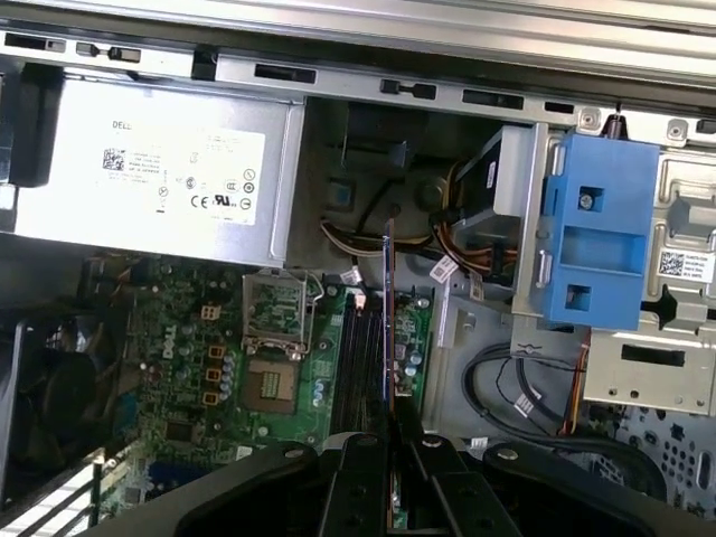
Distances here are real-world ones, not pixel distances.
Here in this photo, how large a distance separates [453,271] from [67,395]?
25.5 cm

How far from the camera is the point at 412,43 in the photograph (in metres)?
0.187

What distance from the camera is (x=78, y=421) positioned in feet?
0.858

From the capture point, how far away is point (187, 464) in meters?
0.350

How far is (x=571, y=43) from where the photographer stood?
0.187 m

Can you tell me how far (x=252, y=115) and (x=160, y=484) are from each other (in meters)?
0.296

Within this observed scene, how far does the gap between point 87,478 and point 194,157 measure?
285 mm

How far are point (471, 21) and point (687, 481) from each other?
0.942ft

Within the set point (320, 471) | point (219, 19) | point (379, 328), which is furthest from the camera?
point (379, 328)

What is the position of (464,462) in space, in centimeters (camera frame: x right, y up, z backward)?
(2.6, -4.6, -10.6)

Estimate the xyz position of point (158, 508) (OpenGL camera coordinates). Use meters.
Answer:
(-0.038, -0.044, -0.082)

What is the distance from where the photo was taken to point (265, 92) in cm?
20.0

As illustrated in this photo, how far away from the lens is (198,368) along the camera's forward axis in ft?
1.146

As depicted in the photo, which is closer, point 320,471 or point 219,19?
point 320,471

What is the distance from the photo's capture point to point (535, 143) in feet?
0.641

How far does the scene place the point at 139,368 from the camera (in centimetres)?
34.8

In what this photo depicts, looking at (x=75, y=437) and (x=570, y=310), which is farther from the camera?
(x=75, y=437)

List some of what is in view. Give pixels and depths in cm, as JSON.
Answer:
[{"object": "green motherboard", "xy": [200, 369], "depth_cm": 34.9}]
